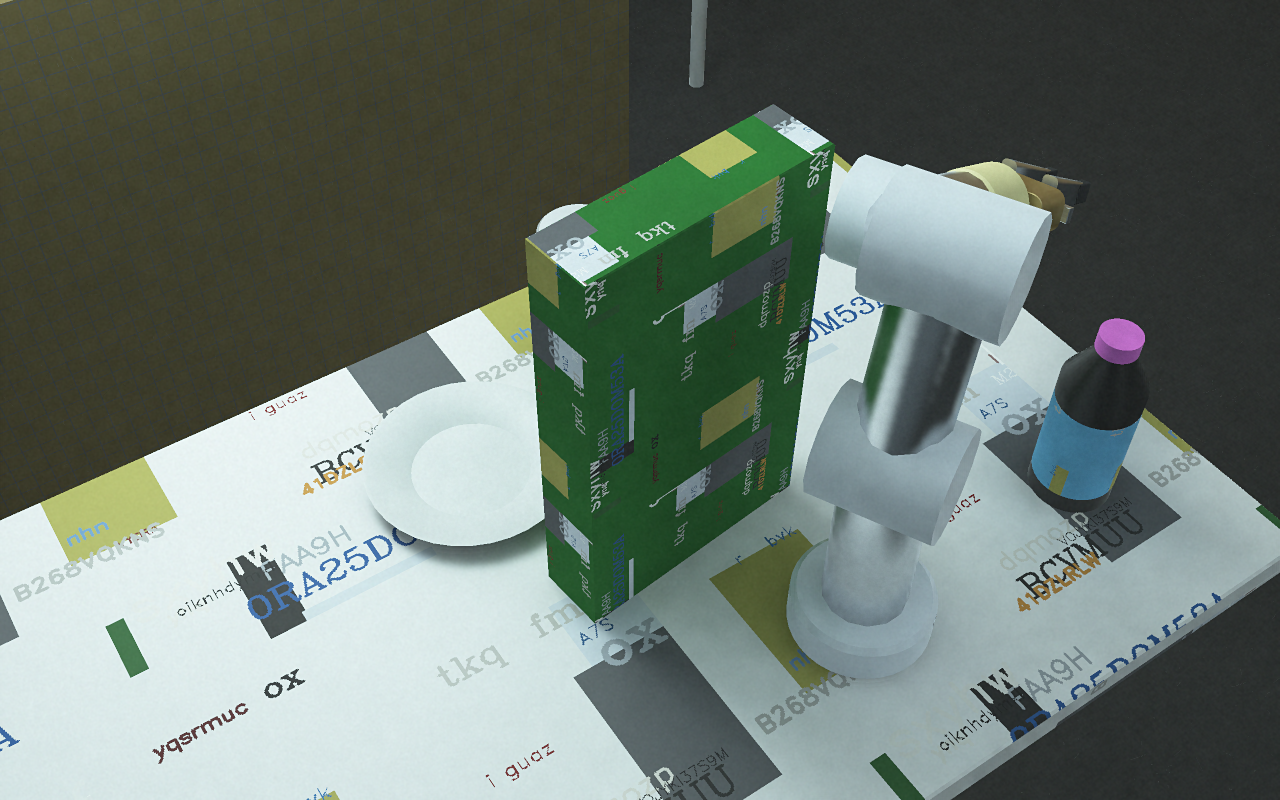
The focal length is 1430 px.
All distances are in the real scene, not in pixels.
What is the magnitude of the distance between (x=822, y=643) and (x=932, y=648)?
85mm

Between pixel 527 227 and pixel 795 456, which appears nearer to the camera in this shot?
pixel 795 456

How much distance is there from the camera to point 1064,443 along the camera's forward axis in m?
1.002

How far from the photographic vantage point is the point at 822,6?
2922 millimetres

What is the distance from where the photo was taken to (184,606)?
98.5cm

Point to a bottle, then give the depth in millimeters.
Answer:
(1091, 420), 973 millimeters

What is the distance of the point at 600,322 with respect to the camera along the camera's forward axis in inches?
30.36

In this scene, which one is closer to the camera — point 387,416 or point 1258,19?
point 387,416

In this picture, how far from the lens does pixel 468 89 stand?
150.5 cm

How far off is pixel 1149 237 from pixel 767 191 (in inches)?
72.39

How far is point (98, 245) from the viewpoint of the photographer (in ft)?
4.480

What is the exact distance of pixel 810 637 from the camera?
941 mm

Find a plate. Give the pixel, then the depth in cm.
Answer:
(458, 464), 106.6 cm

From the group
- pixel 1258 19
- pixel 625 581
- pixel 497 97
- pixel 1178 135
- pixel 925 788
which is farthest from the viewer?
pixel 1258 19

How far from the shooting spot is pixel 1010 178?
103.0 cm

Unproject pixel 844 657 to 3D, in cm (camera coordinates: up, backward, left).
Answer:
(-16.8, -93.2, -13.3)

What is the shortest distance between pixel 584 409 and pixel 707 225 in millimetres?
127

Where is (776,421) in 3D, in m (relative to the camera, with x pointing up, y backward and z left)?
(-0.015, -0.983, -0.094)

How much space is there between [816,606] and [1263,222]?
186.6 cm
